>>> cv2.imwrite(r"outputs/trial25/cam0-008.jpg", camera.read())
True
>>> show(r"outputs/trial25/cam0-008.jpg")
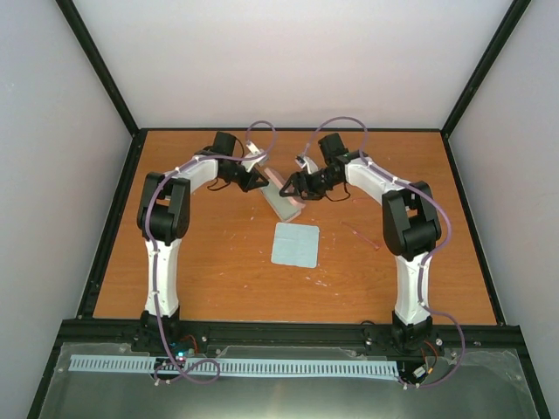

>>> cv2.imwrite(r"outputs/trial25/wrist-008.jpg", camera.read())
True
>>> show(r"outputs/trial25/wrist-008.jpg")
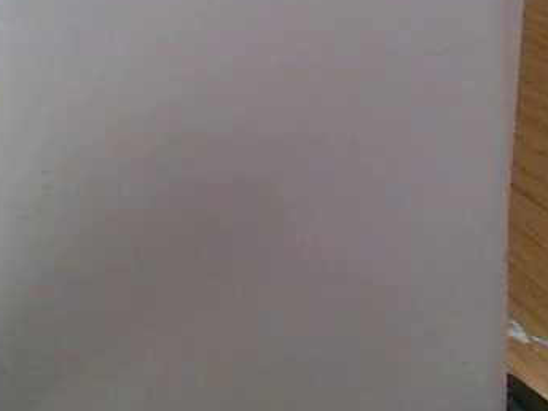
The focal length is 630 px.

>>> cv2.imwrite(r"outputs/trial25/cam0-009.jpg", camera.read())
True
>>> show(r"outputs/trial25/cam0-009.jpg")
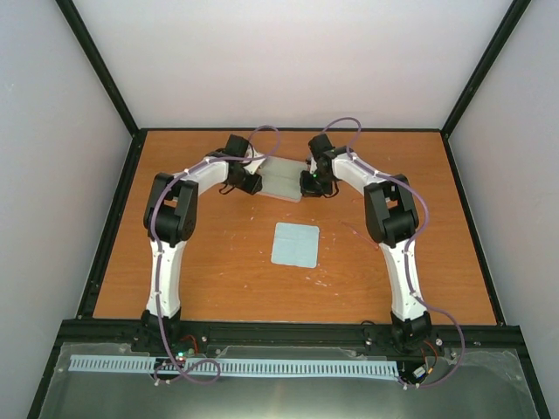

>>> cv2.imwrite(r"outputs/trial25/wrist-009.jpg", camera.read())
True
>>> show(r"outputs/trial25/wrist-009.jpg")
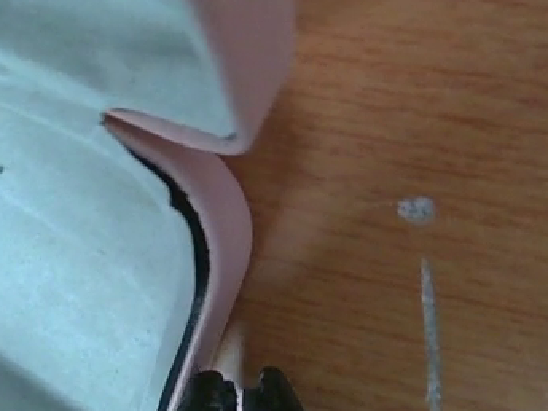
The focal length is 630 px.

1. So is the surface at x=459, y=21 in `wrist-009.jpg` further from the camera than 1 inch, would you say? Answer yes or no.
yes
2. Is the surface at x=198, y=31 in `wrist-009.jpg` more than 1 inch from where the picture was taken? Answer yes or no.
yes
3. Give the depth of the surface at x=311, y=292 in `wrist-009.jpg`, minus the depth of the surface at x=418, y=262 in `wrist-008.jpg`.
1.0 inches
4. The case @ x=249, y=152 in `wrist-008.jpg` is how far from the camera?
2.6 inches
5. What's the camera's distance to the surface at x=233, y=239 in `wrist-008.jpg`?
2.7 inches
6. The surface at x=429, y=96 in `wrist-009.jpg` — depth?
3.2 inches
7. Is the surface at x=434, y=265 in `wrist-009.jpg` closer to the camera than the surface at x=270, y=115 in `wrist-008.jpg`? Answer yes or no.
no
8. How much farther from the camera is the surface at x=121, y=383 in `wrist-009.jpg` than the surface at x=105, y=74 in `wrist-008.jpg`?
1.6 inches
